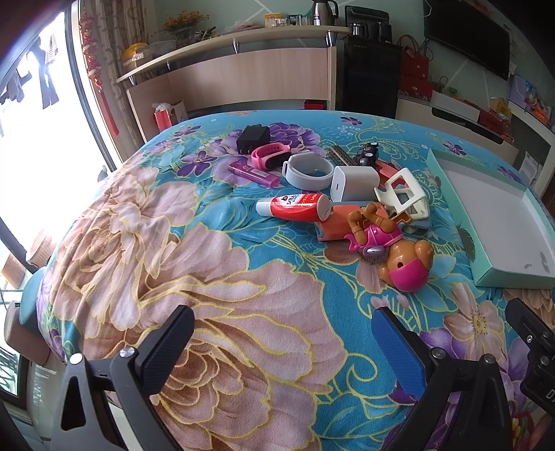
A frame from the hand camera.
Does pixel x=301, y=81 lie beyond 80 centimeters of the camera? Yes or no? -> Yes
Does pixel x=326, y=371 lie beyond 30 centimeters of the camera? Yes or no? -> No
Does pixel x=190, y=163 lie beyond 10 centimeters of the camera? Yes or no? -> Yes
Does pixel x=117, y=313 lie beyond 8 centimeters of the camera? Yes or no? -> Yes
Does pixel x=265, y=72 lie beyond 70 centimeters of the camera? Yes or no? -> Yes
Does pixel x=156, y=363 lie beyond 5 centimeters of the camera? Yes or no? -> Yes
